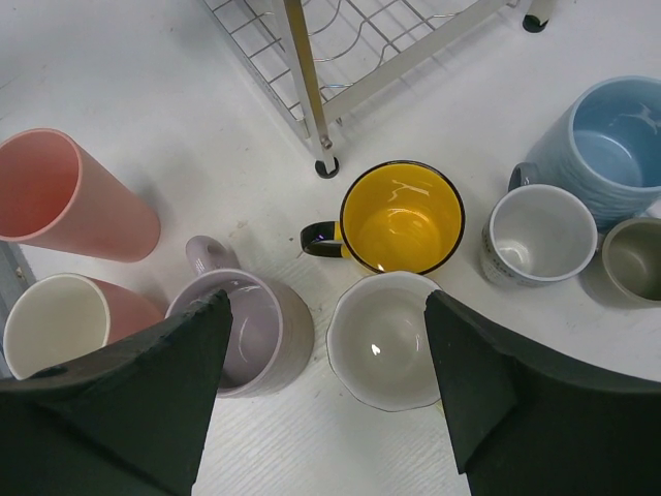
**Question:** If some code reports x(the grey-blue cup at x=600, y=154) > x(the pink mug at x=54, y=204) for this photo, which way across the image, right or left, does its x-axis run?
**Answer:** right

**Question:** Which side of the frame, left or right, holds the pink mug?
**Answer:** left

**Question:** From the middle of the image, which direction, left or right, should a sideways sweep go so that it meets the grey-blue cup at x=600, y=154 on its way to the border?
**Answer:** right

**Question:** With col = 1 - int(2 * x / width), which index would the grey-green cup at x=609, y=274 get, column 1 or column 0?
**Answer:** column 0

